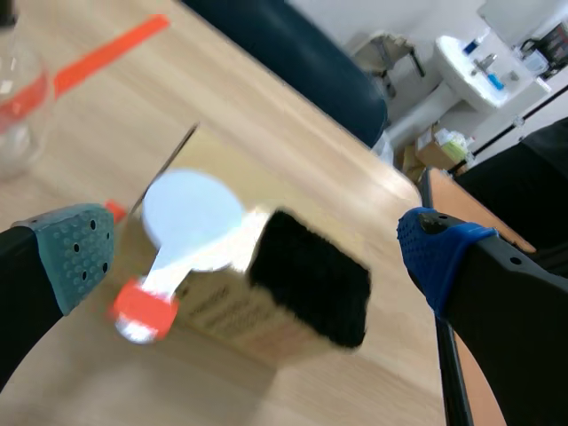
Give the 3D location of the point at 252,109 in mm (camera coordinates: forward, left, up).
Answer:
(502, 53, 146)

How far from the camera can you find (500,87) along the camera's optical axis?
216.2cm

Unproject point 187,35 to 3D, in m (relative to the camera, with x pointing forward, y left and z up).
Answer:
(0.510, 0.150, 0.261)

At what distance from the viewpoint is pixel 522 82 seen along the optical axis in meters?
2.098

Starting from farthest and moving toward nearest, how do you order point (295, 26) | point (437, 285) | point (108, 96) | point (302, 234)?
point (295, 26), point (108, 96), point (302, 234), point (437, 285)

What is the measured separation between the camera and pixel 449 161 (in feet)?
6.593

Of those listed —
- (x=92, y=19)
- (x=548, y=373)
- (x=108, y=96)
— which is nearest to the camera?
(x=548, y=373)

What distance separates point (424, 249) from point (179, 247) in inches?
5.73

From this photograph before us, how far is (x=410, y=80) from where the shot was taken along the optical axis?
239.1cm

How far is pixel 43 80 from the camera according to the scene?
24.7 centimetres

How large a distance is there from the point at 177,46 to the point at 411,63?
223.8 cm

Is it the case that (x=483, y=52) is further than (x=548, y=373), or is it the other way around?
(x=483, y=52)

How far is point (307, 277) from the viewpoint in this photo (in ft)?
0.779

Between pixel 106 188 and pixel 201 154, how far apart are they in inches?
4.68

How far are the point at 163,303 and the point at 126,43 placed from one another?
0.378 m

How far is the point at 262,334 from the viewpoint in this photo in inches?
10.47

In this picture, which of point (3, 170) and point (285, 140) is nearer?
point (3, 170)

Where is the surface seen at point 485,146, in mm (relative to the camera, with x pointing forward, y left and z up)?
(1679, -961, 312)

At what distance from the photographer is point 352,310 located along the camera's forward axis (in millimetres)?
244

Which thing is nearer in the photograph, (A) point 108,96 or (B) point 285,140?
(A) point 108,96

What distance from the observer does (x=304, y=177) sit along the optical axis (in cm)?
48.9

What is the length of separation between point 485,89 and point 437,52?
36.6 centimetres

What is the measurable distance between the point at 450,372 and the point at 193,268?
408 mm
